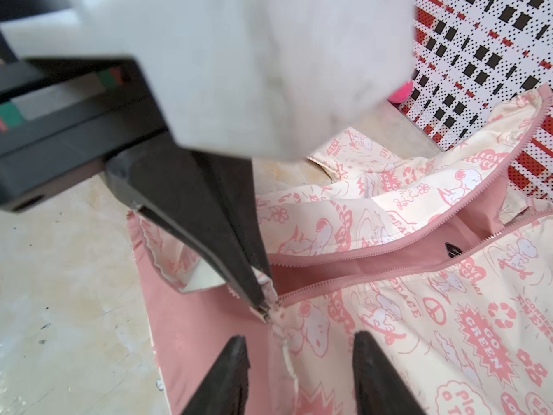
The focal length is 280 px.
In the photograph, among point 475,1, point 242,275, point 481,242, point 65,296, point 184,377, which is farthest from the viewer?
point 475,1

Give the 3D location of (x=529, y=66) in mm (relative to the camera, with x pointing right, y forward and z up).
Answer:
(467, 469, 243)

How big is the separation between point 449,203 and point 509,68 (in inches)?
15.29

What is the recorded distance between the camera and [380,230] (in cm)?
30.9

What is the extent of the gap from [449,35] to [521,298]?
0.53 m

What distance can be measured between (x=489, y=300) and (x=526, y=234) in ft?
0.33

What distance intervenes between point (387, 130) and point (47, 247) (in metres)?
0.57

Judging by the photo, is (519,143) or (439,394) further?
(519,143)

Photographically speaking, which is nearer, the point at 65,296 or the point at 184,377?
the point at 184,377

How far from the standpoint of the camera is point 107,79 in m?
0.08

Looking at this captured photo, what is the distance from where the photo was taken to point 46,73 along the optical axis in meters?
0.07

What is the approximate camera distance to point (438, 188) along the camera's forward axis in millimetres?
328

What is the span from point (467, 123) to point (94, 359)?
72.3cm

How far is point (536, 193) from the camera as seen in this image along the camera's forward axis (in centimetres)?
50.3

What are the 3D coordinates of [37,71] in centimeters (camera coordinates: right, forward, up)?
(-5.9, 7.3, 3.2)

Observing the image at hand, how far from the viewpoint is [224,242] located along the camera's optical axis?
0.11 metres

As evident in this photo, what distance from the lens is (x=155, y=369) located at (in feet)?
0.70

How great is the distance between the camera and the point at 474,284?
1.097 ft

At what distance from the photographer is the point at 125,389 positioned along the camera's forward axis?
0.666 feet

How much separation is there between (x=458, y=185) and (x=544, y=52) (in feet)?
1.20

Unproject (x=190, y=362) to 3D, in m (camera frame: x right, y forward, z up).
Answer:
(-0.063, 0.214, -0.107)

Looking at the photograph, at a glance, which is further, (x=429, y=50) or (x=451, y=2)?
(x=429, y=50)

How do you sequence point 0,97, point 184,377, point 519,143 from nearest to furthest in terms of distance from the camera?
point 0,97 < point 184,377 < point 519,143
